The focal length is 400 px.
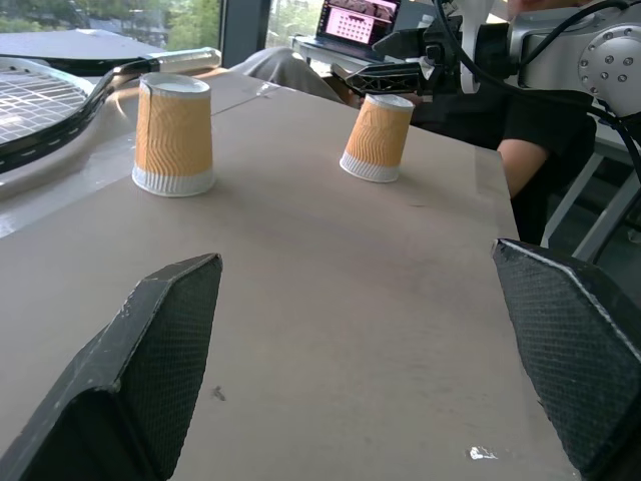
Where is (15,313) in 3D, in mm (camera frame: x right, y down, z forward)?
(-154, 37, 196)

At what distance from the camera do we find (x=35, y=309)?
0.658ft

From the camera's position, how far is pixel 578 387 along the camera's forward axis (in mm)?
69

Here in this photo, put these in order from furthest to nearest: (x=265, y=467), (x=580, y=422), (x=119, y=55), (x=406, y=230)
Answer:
1. (x=119, y=55)
2. (x=406, y=230)
3. (x=265, y=467)
4. (x=580, y=422)

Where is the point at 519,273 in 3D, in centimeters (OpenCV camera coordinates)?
(4.5, 0.7, 9.0)

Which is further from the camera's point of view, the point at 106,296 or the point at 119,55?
the point at 119,55

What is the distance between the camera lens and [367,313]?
10.10 inches

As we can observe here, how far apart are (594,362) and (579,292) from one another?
0.012 meters

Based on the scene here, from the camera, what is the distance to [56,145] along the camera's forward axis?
32.4 centimetres

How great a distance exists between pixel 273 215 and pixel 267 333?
13.3 cm

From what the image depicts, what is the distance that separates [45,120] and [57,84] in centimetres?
9.0

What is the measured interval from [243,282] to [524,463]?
18.2 cm

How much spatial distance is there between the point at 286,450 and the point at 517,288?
12.7 cm

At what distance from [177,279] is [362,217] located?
297 mm

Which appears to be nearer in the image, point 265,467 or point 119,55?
point 265,467

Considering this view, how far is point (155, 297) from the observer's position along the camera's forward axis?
2.77 inches

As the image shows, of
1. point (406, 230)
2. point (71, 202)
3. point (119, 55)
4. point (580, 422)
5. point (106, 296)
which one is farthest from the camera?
point (119, 55)

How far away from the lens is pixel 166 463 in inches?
2.68

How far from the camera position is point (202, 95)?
0.304m

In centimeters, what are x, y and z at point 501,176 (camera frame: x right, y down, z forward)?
(25.6, -9.1, 56.1)

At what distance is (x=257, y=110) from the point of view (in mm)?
567

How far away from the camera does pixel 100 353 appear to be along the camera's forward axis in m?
0.060

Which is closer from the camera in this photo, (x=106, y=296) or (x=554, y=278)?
(x=554, y=278)
